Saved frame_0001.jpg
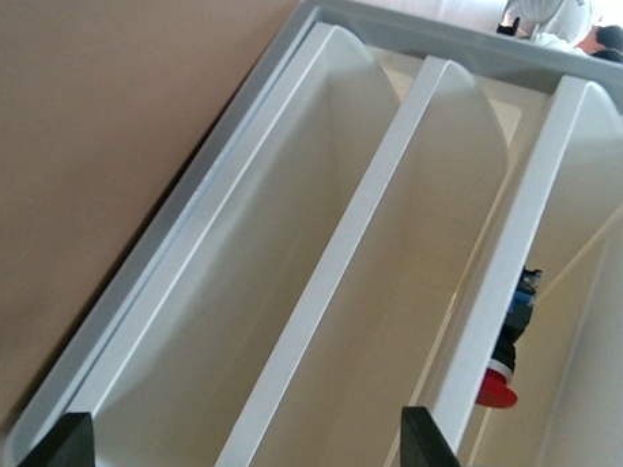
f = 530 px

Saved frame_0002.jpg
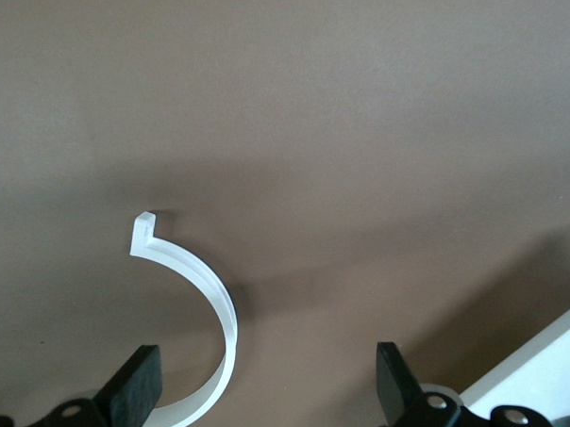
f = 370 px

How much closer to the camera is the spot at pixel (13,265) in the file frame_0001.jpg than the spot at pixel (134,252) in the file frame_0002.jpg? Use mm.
66 millimeters
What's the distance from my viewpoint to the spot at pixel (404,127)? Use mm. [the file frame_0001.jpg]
259 millimeters
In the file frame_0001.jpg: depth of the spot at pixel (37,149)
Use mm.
167 millimeters
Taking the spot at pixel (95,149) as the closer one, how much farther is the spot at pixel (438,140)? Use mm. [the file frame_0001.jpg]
139 millimeters
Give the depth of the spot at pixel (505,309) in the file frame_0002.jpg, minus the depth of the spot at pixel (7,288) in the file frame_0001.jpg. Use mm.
123 millimeters
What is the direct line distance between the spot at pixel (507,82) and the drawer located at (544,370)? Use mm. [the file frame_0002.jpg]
198 millimeters
